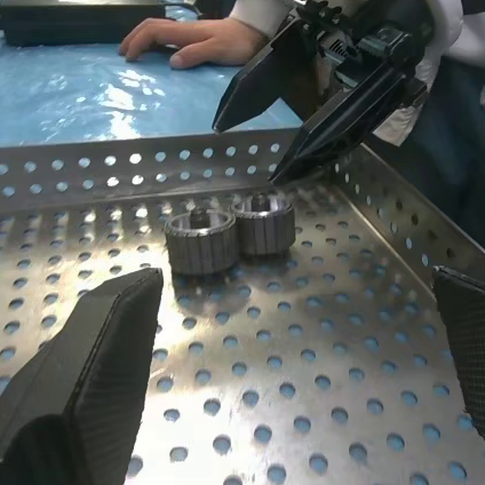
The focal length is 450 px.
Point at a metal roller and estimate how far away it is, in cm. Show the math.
Location: (200, 236)
Opposite edges: (167, 246), (237, 237)
Apparent span = √((237 − 167)² + (246 − 237)²) = 71 px
True span ≈ 3.5 cm
Depth = focal length × true span / apparent span = 450 × 3.5 / 71 = 22.2 cm
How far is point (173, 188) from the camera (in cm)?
28.8
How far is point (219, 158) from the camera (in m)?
0.295
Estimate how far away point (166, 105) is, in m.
0.419
